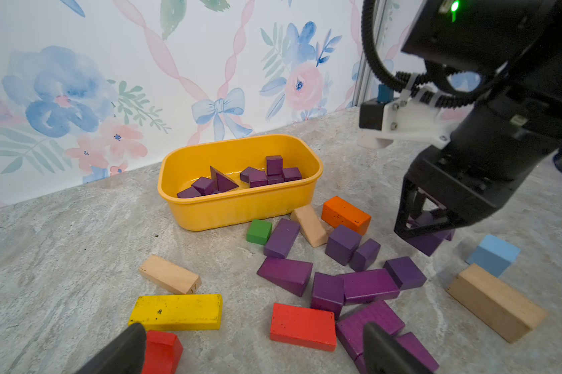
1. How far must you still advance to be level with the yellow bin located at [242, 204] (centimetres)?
About 21.4 cm, forward only.
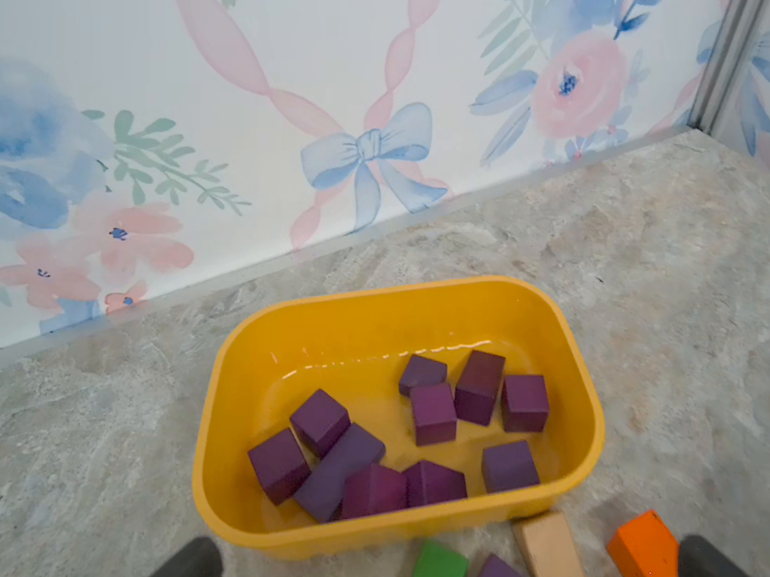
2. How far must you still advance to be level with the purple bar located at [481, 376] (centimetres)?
About 22.7 cm, forward only.
